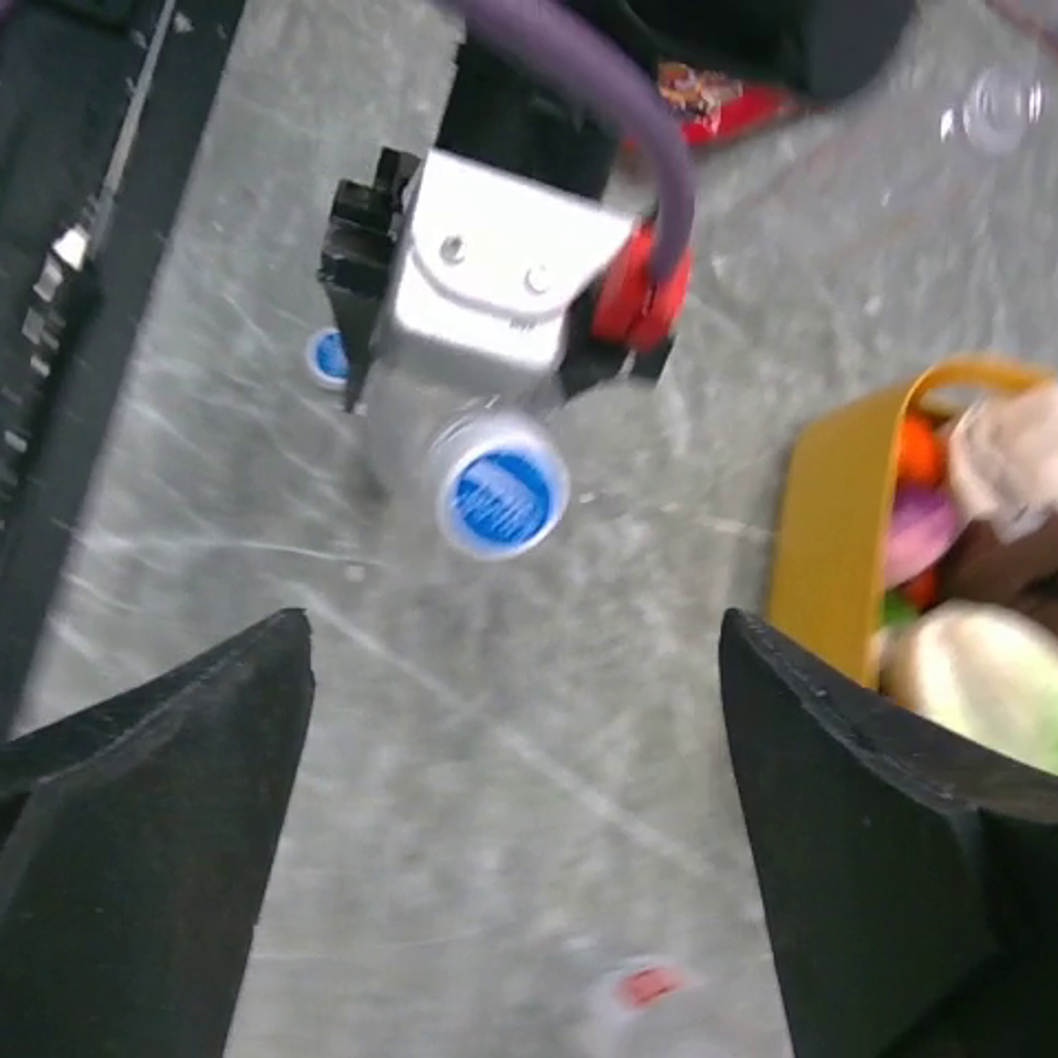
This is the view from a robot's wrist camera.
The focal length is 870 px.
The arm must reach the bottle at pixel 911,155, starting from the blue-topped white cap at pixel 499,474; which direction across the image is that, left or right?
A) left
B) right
B
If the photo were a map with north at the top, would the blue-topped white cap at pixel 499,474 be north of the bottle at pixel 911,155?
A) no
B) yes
A
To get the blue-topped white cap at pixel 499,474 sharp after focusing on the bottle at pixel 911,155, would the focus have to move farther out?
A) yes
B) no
B
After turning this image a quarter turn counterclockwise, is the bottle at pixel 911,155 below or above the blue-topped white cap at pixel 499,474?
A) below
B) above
B
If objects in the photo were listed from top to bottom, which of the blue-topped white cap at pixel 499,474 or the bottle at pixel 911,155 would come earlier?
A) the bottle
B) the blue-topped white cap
A
